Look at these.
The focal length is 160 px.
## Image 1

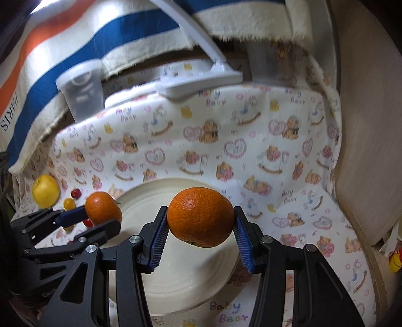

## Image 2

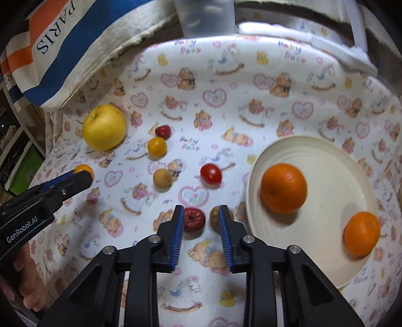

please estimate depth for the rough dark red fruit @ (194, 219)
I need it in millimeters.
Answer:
I'd estimate 139 mm.
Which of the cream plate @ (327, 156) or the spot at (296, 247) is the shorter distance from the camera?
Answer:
The spot at (296, 247) is the nearer one.
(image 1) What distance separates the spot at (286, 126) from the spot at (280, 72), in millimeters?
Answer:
Just about 87 mm.
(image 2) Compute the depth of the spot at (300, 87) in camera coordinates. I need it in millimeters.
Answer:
It's 151 mm away.
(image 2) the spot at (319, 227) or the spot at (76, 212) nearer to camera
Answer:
The spot at (319, 227) is closest.
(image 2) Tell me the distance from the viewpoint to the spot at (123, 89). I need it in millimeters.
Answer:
Looks like 221 mm.
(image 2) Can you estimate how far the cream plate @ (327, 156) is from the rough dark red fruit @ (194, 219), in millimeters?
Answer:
Roughly 203 mm.
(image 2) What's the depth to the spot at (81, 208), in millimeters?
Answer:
The depth is 181 mm.
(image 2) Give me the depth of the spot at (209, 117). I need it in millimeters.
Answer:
That's 233 mm.
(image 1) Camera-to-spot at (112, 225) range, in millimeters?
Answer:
126 mm from the camera.
